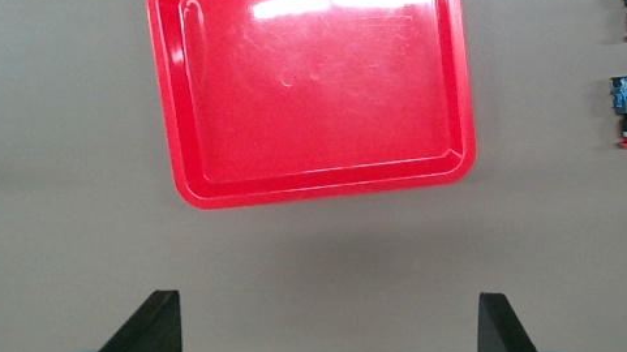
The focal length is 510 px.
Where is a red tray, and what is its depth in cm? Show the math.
Pixel: (313, 71)
Endpoints: (161, 89), (465, 55)
Apparent size = sqrt((465 - 161)^2 + (89 - 55)^2) = 306 px
Physical size: about 32.9 cm
Depth = focal length * physical size / apparent size = 510 * 32.9 / 306 = 54.8 cm
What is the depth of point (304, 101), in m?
0.571
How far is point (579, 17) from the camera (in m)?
0.552
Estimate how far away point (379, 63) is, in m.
0.564
